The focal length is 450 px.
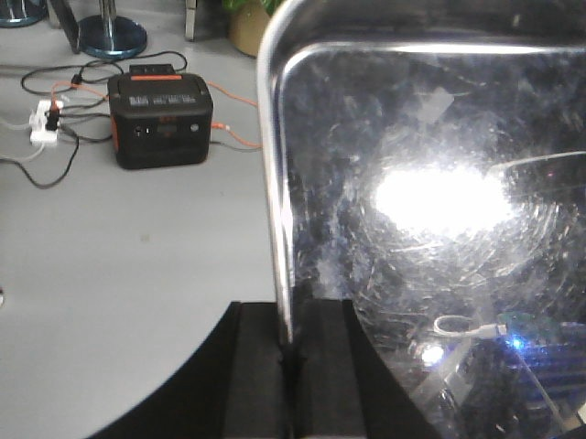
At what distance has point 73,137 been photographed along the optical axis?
171.6 cm

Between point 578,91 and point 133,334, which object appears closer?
point 578,91

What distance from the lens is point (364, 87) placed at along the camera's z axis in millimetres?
162

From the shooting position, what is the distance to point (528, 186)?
0.609ft

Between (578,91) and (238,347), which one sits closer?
(238,347)

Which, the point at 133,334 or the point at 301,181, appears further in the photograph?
the point at 133,334

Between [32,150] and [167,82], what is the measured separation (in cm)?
54.6

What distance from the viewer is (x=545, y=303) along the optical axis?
0.641ft

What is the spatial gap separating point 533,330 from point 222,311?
1.199 meters

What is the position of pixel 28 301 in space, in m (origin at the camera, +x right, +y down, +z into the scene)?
(-0.697, 0.282, 1.264)

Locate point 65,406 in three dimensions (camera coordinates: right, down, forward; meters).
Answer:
(-0.522, 0.502, 1.107)

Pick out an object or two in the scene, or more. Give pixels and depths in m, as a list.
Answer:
- power station (162,120): 1.697 m
- silver tray (430,202): 0.168 m

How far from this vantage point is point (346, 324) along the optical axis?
4.15 inches

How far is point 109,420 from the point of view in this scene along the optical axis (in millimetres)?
1087

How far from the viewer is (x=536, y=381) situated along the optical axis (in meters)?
0.191

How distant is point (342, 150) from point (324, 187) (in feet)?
0.048

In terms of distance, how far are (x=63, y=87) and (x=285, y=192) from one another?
6.542 ft

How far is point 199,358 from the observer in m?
0.092
